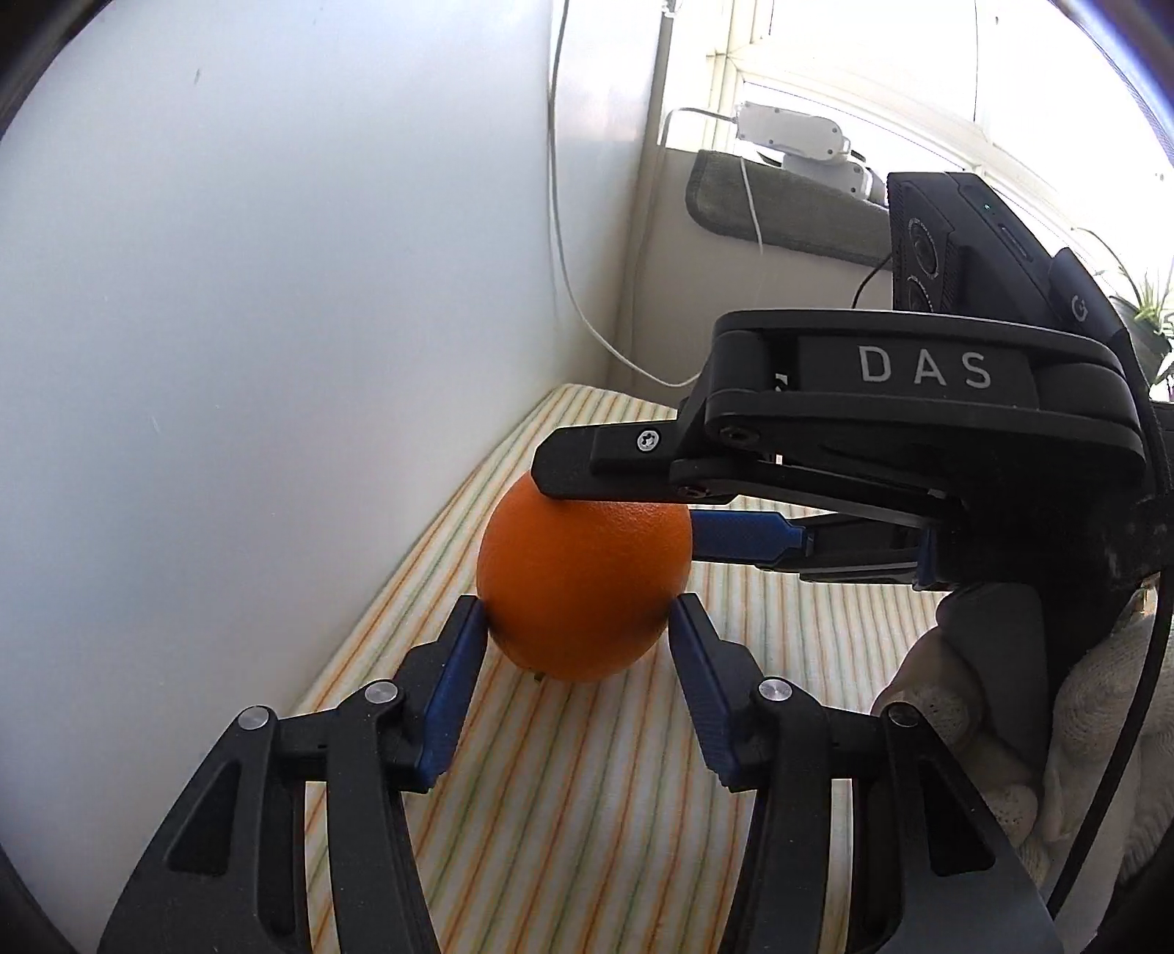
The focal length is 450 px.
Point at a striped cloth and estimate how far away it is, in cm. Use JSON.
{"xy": [588, 793], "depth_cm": 11.4}
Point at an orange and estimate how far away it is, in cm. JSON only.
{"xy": [584, 580], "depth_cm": 10.6}
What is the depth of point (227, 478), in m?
0.09
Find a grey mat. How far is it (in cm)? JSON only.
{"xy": [786, 213], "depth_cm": 32.9}
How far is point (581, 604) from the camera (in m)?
0.11
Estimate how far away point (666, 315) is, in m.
0.43
